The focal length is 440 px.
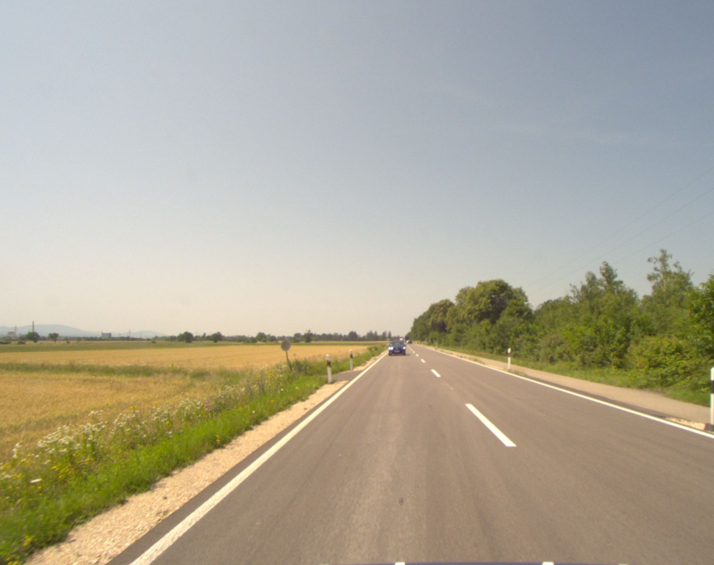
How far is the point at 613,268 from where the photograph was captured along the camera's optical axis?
6844 centimetres

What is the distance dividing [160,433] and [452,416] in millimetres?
5740

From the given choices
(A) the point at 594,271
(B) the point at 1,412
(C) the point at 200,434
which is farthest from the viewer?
(A) the point at 594,271

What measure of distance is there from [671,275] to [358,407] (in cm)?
5530

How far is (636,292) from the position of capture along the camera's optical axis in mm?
65844

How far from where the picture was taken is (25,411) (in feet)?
40.8

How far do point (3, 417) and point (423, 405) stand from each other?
33.7 ft

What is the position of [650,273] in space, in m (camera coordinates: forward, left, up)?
(56.36, -40.09, 1.25)

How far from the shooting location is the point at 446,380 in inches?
651

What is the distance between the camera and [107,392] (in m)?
16.3

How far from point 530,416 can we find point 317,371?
15496 mm

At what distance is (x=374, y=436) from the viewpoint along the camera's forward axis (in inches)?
288

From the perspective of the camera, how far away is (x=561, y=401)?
36.0 feet

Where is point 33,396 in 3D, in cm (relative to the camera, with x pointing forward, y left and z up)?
(1457, 1005, -368)

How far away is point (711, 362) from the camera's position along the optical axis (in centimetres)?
1163

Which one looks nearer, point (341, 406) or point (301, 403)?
point (341, 406)

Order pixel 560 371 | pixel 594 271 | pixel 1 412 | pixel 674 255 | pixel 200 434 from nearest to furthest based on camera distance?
pixel 200 434, pixel 1 412, pixel 560 371, pixel 674 255, pixel 594 271

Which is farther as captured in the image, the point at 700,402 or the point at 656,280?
the point at 656,280

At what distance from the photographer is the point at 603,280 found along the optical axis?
217 feet

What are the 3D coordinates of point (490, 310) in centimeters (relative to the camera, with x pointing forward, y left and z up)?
(5811, -1857, -386)

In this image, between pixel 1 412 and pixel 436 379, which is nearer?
pixel 1 412

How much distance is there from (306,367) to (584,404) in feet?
50.5

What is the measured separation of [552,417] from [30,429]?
34.7 ft
